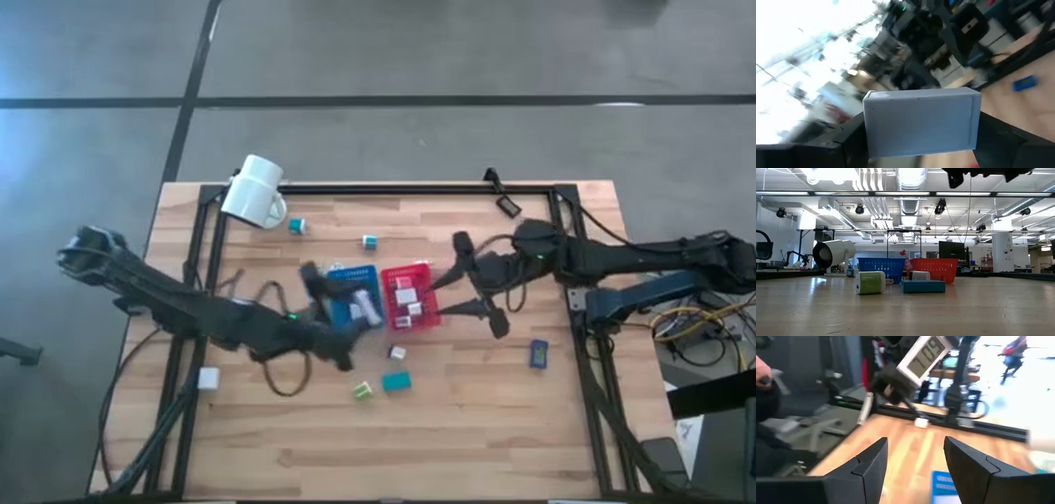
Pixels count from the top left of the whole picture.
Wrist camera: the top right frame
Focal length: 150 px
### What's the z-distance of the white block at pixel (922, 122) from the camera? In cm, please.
7.6

